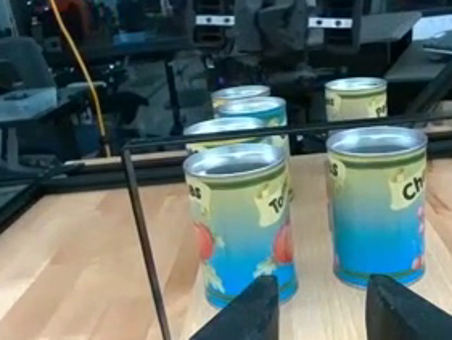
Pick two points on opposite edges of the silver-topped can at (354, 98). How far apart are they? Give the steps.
True span ~ 6.5 cm
Edges: (327, 100), (386, 96)
Span in pixels = sqrt((386 - 327)**2 + (100 - 96)**2) = 59 px
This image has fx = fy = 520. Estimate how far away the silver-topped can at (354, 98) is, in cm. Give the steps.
Distance from the camera = focal length * true span / span in pixels = 520 * 6.5 / 59 = 57.3 cm
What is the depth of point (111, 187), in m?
0.77
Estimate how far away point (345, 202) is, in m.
0.35
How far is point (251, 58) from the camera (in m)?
0.56
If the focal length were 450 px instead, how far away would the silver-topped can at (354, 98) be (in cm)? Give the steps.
Distance from the camera = focal length * true span / span in pixels = 450 * 6.5 / 59 = 49.6 cm
